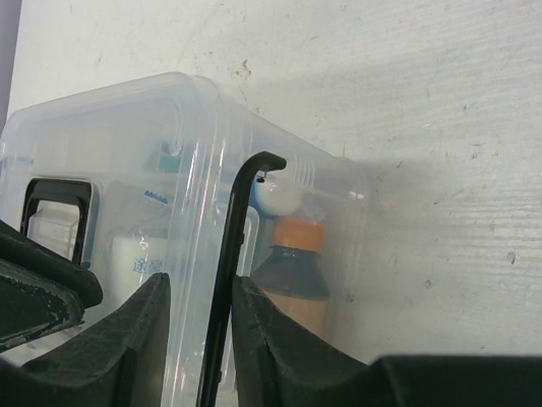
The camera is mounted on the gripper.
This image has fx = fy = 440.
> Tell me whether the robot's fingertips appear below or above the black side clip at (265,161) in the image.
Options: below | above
below
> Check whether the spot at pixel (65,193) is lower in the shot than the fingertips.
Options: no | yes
no
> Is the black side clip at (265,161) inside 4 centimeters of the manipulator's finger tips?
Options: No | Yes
No
